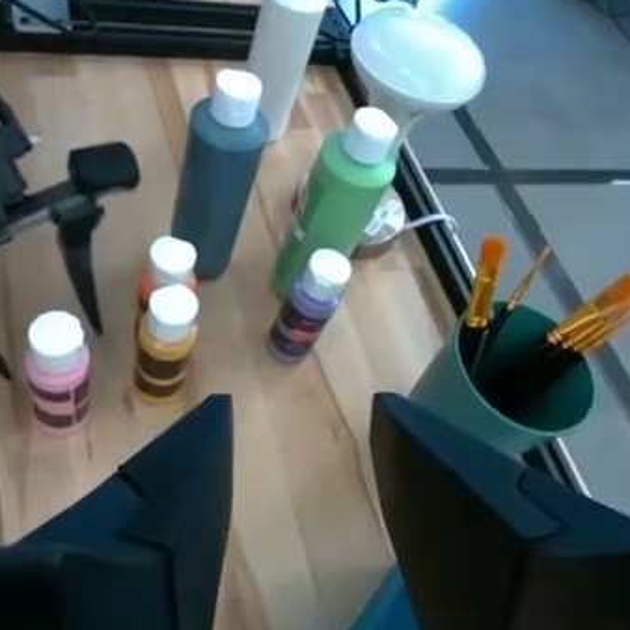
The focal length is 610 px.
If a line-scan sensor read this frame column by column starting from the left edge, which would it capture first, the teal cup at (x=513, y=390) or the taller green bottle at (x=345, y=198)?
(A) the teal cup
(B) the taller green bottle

(B)

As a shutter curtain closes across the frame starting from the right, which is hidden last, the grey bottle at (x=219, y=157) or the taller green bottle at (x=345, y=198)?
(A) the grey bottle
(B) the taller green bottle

(A)

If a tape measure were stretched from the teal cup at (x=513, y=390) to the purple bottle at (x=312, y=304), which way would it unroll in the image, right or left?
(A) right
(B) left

(B)

